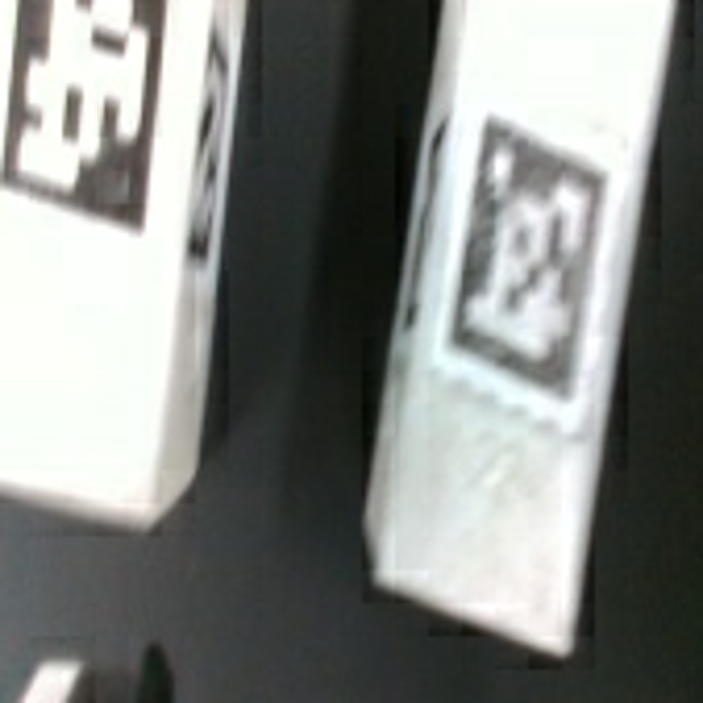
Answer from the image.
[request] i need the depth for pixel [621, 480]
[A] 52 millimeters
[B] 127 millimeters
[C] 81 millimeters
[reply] [B]
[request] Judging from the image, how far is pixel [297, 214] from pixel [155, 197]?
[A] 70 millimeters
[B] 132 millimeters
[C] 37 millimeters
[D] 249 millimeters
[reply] [C]
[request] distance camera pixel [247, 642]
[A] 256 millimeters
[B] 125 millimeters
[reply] [B]
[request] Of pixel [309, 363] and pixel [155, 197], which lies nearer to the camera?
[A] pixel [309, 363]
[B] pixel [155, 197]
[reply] [B]
